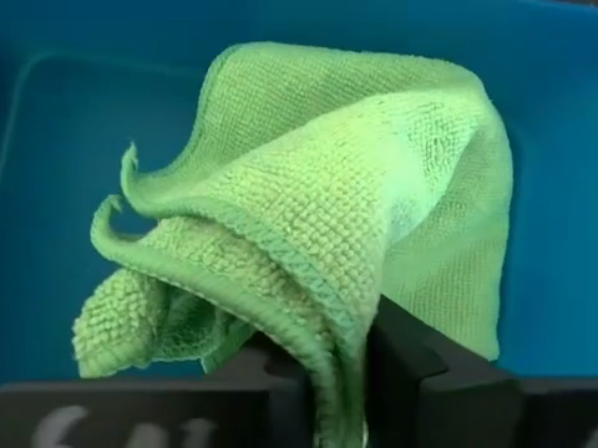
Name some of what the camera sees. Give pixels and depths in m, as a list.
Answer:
- nubby green towel (325, 213): 0.083 m

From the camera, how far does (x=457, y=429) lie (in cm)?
4.8

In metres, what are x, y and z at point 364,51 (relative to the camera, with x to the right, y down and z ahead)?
(0.024, -0.064, 0.149)

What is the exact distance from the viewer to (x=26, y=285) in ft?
0.591

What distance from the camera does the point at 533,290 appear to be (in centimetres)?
16.2

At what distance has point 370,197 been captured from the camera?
0.088 metres

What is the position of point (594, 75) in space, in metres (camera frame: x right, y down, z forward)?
(0.096, -0.048, 0.132)

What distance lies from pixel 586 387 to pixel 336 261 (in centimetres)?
4.7

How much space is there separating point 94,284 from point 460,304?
0.510 ft

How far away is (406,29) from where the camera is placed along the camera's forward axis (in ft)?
0.448

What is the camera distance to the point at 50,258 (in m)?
0.181

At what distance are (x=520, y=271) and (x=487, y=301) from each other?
0.079ft

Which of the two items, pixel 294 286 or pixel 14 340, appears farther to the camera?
pixel 14 340

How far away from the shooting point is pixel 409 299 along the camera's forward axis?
147mm

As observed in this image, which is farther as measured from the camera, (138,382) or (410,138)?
(410,138)

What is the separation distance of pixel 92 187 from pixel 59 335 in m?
0.068

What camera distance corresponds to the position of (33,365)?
0.581 feet

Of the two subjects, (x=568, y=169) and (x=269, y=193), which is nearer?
(x=269, y=193)
